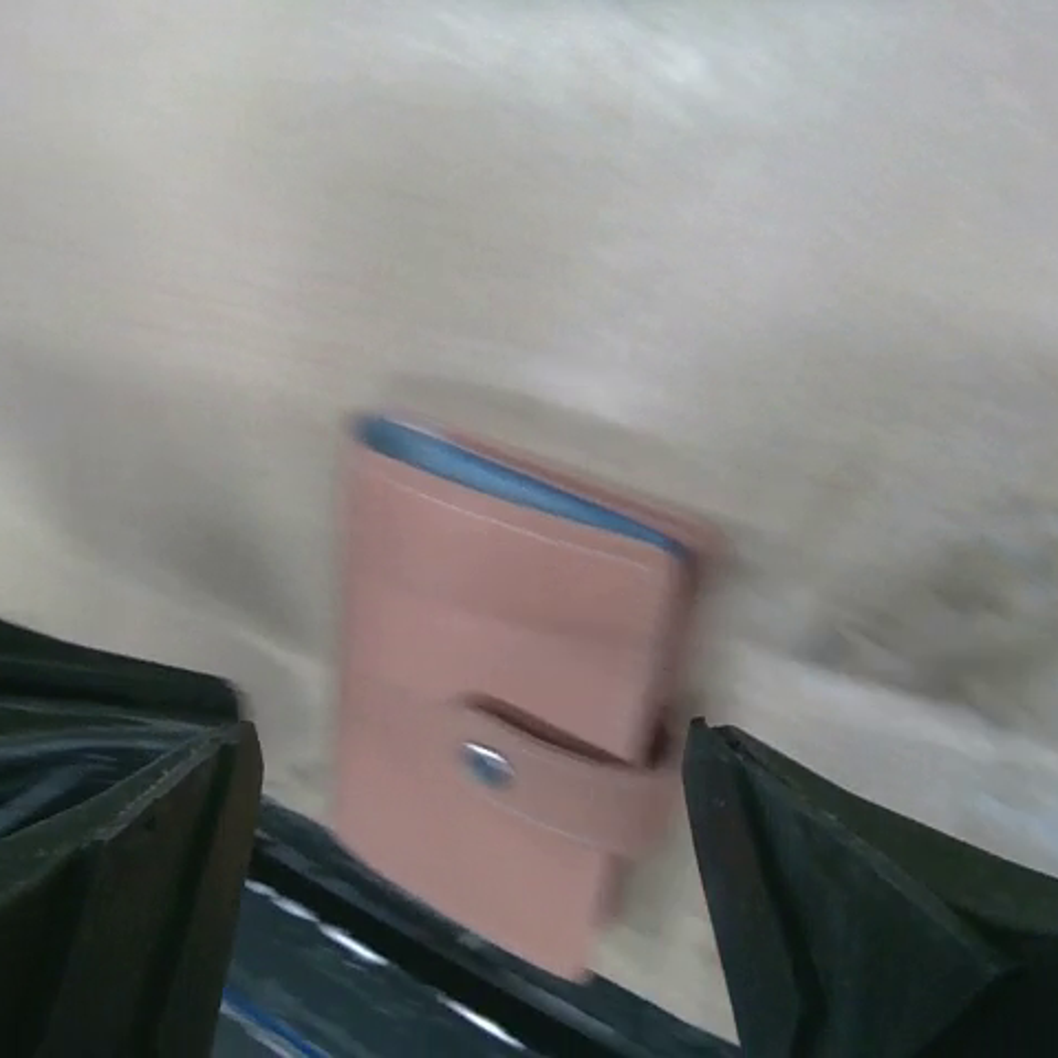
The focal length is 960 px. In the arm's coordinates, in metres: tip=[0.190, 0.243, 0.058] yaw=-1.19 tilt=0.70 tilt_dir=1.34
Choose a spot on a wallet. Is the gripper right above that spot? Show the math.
Wallet: pixel (525, 574)
Spot straight below the gripper: (579, 624)
Error right in the image ≈ -0.011 m
Error up in the image ≈ 0.007 m
Image right, in the arm's axes = (cos(yaw), sin(yaw)) = (cos(-1.19), sin(-1.19)) = (0.372, -0.928)
Image up, in the arm's axes = (-sin(yaw), cos(yaw)) = (0.928, 0.372)
Move = error right × image right + error up × image up = -0.011 × (0.372, -0.928) + 0.007 × (0.928, 0.372) = (0.002, 0.013) m
New position = tip + move = (0.190, 0.243) + (0.002, 0.013) = (0.192, 0.256) m
Distance to move = √(0.002² + 0.013²) = 0.013 m
Lined up (within 0.02 m)? 0.013 < 0.02, so yes
